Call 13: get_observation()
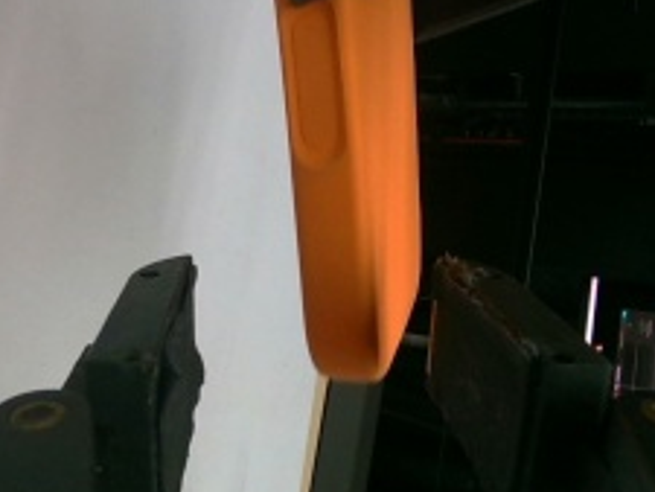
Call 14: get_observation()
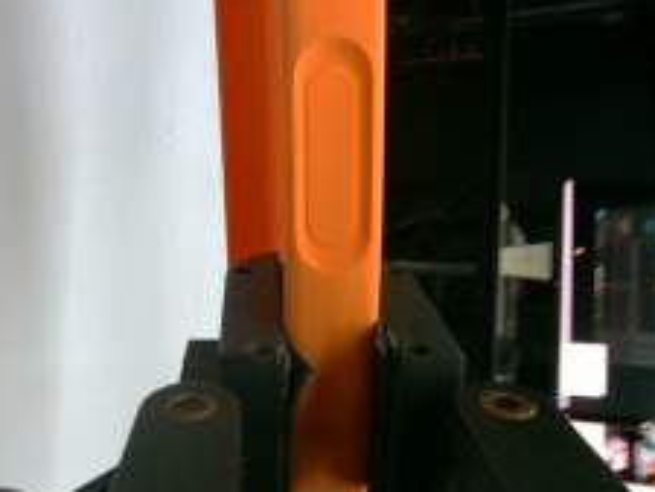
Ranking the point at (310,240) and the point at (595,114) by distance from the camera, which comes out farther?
point at (595,114)
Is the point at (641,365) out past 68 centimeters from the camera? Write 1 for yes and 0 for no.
1
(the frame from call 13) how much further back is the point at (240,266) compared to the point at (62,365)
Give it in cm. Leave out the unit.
11.8
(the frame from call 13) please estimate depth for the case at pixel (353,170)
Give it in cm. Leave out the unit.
9.6
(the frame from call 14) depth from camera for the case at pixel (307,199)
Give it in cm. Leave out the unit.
8.0
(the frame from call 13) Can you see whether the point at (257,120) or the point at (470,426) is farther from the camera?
point at (257,120)
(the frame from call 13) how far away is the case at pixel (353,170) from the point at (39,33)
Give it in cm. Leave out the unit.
13.8
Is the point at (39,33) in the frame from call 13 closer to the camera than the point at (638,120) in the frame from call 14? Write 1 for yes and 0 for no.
1
